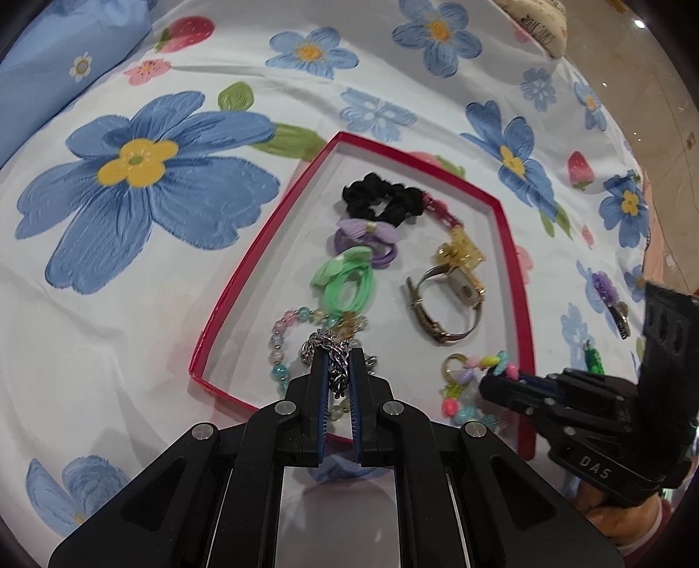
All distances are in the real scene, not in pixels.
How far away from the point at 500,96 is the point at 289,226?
525 mm

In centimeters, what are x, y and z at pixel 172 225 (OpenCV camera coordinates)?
(-11.5, -4.4, 16.1)

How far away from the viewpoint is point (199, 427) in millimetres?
66

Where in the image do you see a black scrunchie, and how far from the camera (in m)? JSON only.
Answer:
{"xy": [380, 199], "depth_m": 0.230}

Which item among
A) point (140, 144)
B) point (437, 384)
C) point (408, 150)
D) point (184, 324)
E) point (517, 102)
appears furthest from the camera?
point (517, 102)

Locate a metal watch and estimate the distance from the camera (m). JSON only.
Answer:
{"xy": [441, 306], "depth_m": 0.198}

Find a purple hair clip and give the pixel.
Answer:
(610, 293)

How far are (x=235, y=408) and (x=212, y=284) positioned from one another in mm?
75

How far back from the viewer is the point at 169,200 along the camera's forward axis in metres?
0.172

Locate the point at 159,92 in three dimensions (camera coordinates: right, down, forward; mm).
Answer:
(-234, -257, 226)

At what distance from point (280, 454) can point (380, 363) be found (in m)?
0.106

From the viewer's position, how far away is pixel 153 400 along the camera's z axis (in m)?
0.107

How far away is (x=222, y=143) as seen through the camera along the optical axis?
8.52 inches

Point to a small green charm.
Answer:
(594, 358)

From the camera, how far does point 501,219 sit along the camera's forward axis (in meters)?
0.263

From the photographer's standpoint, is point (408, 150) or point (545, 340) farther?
point (408, 150)

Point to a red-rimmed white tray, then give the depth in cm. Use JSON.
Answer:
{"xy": [262, 245], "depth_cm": 16.8}

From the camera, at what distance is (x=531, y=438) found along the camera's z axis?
0.132 metres

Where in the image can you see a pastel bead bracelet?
(280, 341)

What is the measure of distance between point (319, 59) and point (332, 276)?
0.374 m

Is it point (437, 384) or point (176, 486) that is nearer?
point (176, 486)

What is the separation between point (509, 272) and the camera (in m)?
0.224

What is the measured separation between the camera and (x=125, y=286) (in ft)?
0.419
